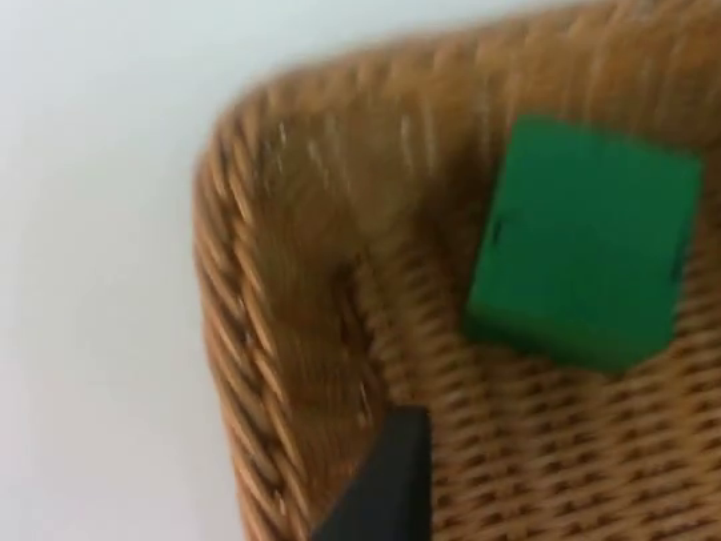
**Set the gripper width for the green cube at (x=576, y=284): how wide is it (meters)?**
0.049 m

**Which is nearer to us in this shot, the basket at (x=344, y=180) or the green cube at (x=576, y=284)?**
the green cube

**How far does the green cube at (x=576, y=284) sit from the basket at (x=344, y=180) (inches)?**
2.9 in

